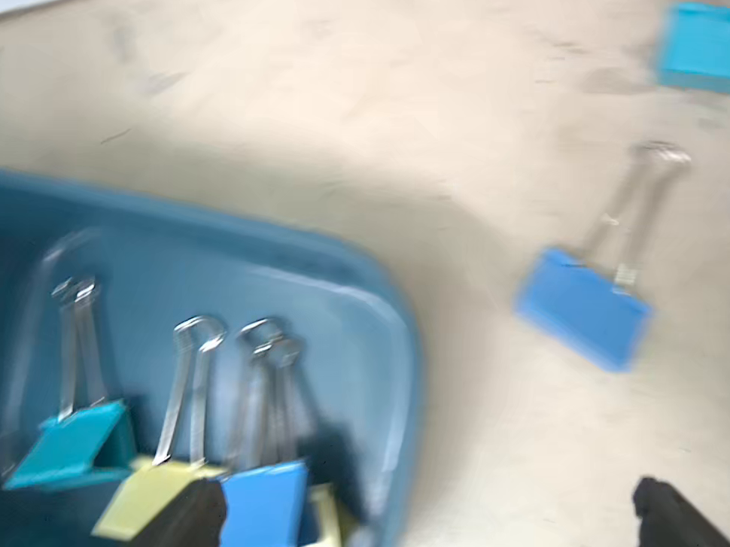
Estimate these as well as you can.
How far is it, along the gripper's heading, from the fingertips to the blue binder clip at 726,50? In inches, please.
roughly 6.5 inches

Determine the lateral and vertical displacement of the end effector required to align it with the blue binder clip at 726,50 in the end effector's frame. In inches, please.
right 5.0 inches, up 2.1 inches

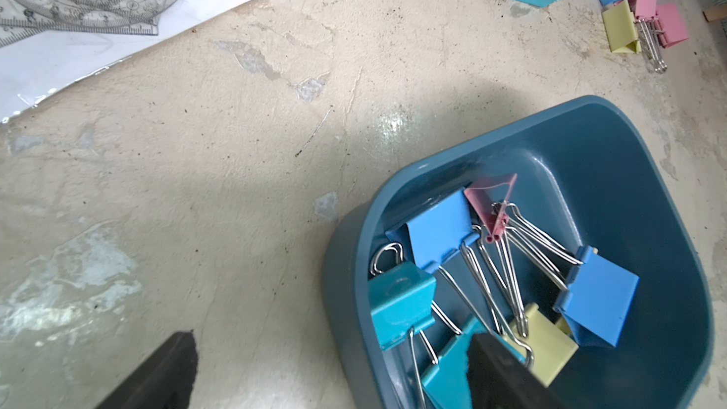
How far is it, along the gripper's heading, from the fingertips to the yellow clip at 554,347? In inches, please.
roughly 2.8 inches

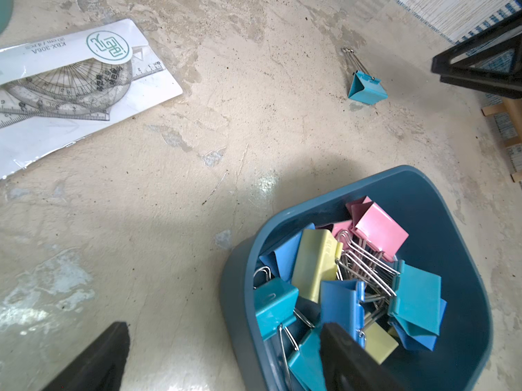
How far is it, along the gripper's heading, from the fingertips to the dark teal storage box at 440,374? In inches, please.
roughly 1.7 inches

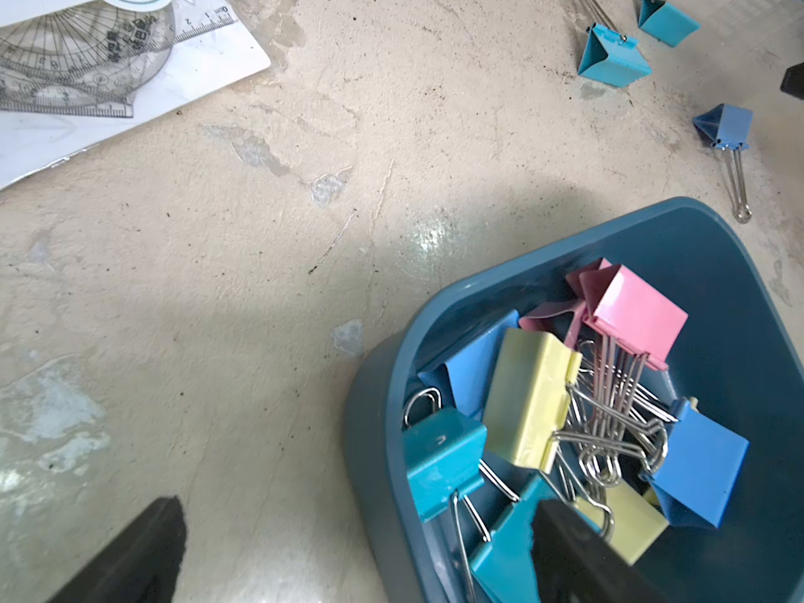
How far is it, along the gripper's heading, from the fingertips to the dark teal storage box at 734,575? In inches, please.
roughly 1.9 inches

